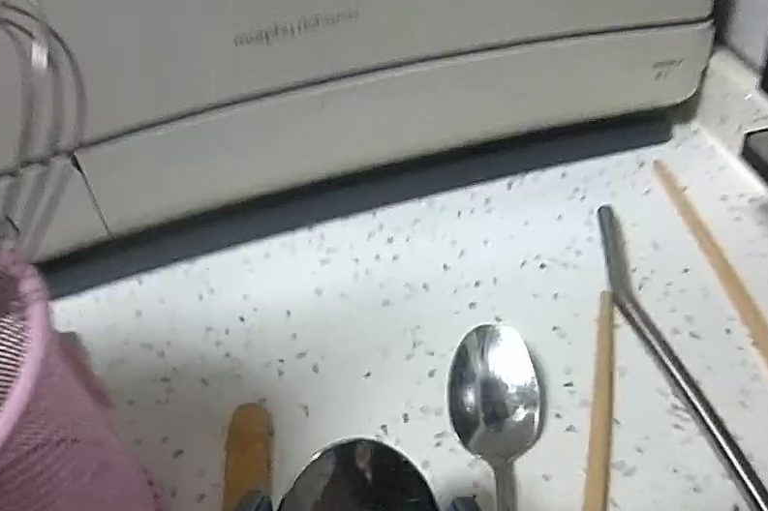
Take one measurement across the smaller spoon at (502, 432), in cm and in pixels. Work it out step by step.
Real span ≈ 2.9 cm
Endpoints: (454, 432), (542, 432)
Apparent span = 542 − 454 = 88 px
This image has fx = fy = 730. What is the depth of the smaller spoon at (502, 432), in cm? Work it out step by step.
Distance = focal length × real span / apparent span = 730 × 2.9 / 88 = 24.1 cm
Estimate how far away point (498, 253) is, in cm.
28.4
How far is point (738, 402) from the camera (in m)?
0.229
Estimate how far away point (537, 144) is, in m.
0.317
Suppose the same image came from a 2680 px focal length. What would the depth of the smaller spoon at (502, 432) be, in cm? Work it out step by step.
Distance = focal length × real span / apparent span = 2680 × 2.9 / 88 = 88.3 cm
